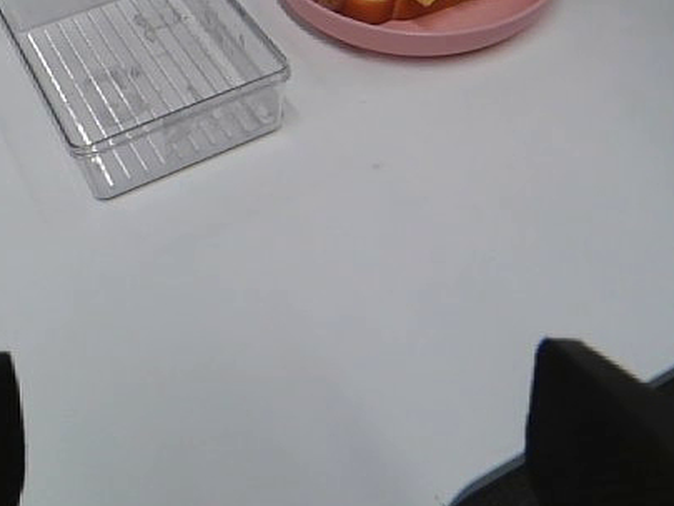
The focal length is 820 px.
1. Between the spot at (x=639, y=47) and the spot at (x=227, y=114), which is at greater depth?
spot at (x=639, y=47)
2. What distance is the spot at (x=538, y=390) from the camera at? Report lengths in cm.
12.1
3. Estimate the distance between the camera and the spot at (x=95, y=77). Report lengths in cm.
52.0
